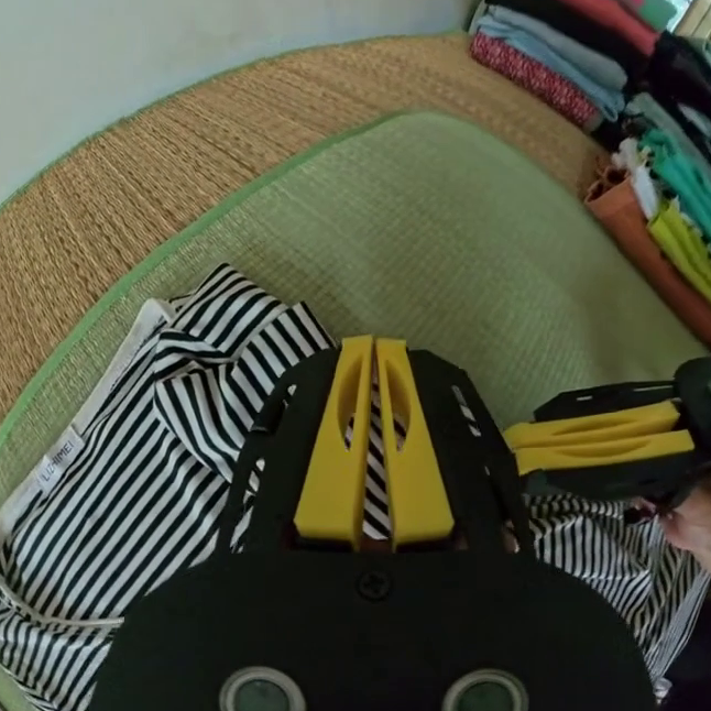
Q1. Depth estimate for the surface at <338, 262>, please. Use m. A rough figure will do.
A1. Somewhere near 0.30 m.

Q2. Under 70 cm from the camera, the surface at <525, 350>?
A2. yes

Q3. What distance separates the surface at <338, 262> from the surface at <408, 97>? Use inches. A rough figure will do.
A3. Just about 16 in.

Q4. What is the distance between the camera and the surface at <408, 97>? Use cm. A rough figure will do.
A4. 45 cm, roughly.

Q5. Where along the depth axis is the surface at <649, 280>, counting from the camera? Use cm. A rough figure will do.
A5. The camera is 40 cm from the surface at <649, 280>.

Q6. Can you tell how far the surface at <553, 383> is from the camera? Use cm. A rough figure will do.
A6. The depth is 30 cm.

